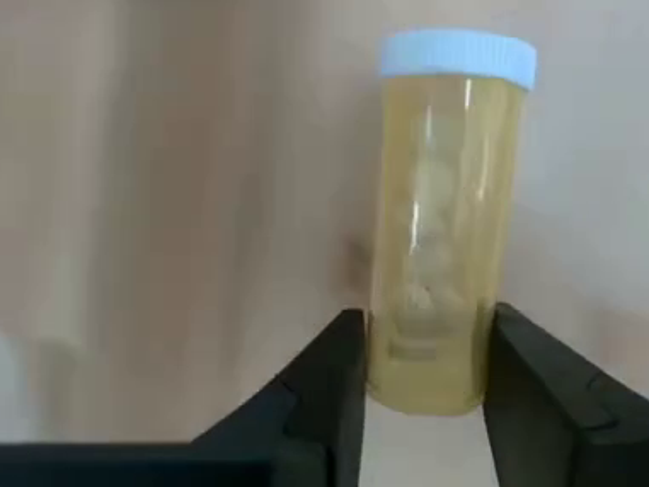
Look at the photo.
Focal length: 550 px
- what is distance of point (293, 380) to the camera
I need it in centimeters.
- 7.4 cm.
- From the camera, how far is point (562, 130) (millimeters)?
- 112 mm.
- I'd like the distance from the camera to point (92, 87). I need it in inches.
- 4.5 in.
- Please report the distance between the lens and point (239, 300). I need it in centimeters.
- 11.9 cm.
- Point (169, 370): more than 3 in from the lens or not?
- Yes.
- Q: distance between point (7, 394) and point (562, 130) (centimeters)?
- 13.2 cm.
